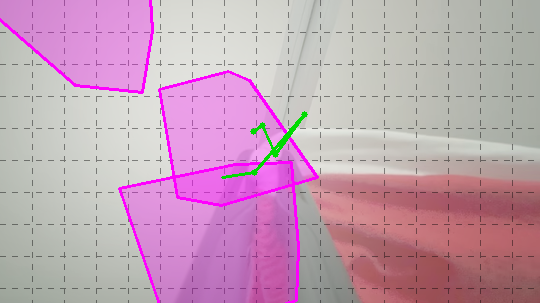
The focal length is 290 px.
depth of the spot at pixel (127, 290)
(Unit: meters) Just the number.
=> 0.521
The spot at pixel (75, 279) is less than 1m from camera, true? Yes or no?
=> Yes
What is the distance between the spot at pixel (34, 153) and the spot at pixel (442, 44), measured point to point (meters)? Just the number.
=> 0.652
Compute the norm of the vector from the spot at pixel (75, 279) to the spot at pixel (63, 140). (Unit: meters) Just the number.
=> 0.250
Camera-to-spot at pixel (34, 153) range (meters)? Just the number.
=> 0.422
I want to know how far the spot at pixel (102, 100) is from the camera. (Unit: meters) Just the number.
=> 0.412
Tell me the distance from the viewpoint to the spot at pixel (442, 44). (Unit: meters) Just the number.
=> 0.458
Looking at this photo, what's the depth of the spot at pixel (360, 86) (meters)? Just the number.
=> 0.462
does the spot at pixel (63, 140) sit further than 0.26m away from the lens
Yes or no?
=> Yes
